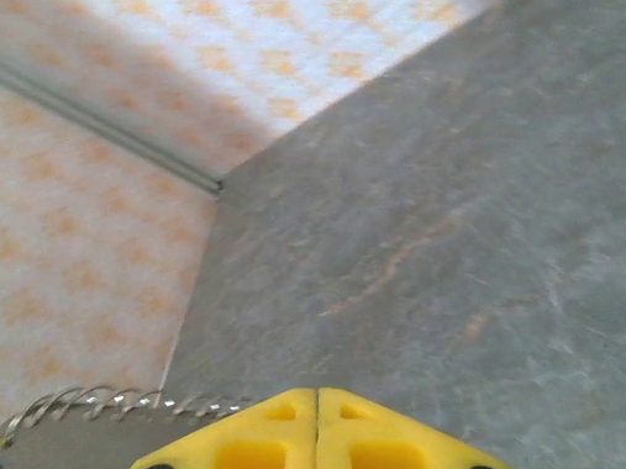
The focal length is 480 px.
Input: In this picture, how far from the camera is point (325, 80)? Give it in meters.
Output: roughly 0.658 meters
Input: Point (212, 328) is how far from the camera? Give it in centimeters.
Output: roughly 68.5 centimeters
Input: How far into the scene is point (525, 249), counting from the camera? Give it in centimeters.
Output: roughly 34.6 centimeters
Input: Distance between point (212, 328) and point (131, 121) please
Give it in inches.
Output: roughly 16.2 inches
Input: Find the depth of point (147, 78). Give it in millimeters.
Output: roughly 733 millimeters
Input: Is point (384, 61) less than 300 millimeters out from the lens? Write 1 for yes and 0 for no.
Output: 0
